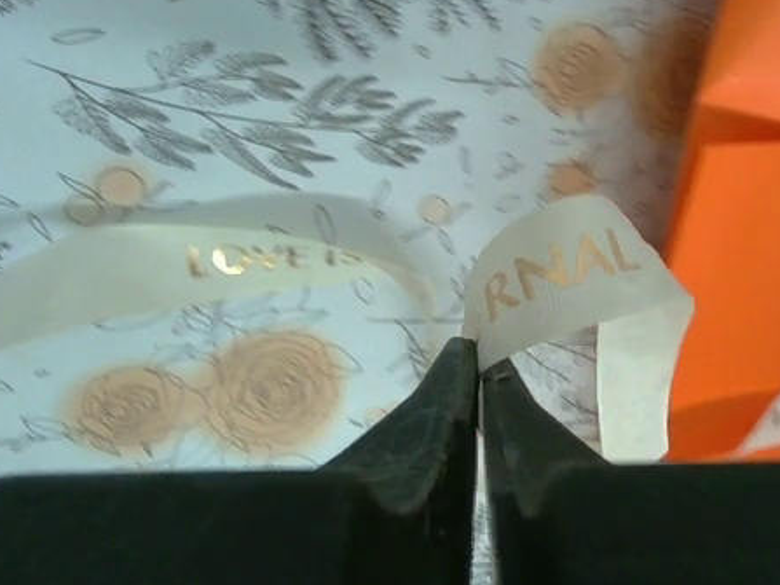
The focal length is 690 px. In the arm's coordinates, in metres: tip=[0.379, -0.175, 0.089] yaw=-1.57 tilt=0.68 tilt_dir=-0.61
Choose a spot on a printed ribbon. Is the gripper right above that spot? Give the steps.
Printed ribbon: at (569, 269)
Going straight down, the gripper lands at: (375, 258)
Offset right in the picture ≈ 0.014 m
Offset up in the picture ≈ 0.022 m
Picture right, in the arm's axes = (cos(yaw), sin(yaw)) = (cos(-1.57), sin(-1.57)) = (0.001, -1.000)
Picture up, in the arm's axes = (-sin(yaw), cos(yaw)) = (1.000, 0.001)
Move = offset right · picture right + offset up · picture up = 0.014 · (0.001, -1.000) + 0.022 · (1.000, 0.001) = (0.022, -0.014) m
Target = tip + move = (0.379, -0.175) + (0.022, -0.014) = (0.401, -0.189) m
Length of the move = √(0.022² + (-0.014)²) = 0.026 m
Lined up (within 0.02 m)? 0.026 ≥ 0.02, so no
